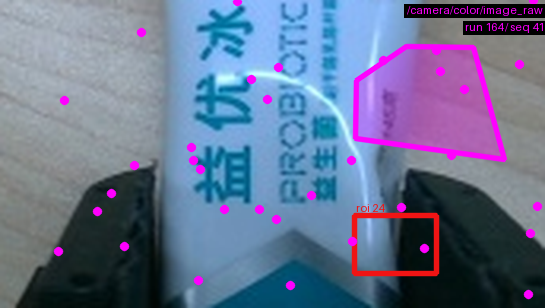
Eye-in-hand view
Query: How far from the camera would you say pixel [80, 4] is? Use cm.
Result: 11.5 cm
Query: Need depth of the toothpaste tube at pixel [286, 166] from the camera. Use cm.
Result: 8.3 cm
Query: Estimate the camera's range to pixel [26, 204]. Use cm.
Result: 10.9 cm
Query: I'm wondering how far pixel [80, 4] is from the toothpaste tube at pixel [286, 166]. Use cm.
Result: 5.4 cm
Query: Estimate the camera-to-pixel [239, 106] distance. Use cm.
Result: 9.6 cm
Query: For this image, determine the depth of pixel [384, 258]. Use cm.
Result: 8.3 cm
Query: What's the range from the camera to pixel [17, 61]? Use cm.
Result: 11.3 cm
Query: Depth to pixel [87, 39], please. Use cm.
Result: 11.5 cm
